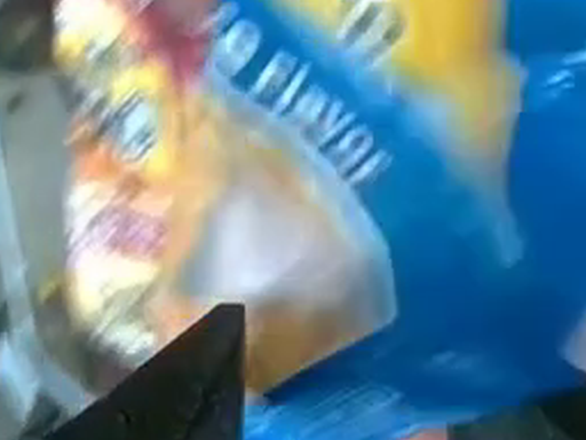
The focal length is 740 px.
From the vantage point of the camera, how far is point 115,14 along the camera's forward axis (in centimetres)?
25.1

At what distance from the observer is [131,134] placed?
0.817 ft

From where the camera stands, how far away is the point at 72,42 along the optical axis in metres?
0.28

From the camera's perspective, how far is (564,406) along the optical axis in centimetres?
7.4

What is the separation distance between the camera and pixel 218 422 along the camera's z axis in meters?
0.08

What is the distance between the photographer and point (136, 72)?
0.24 m

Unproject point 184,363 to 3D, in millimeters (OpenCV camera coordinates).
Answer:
(-12, 16, 83)

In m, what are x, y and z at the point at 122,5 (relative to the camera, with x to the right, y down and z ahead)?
(-0.058, -0.073, 0.248)

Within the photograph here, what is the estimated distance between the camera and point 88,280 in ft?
0.99

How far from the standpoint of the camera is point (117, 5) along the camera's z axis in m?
0.25

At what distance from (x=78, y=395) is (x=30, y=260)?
70 mm

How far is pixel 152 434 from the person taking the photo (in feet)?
0.22

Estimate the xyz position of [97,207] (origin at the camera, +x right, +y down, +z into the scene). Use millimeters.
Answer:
(-78, -5, 294)
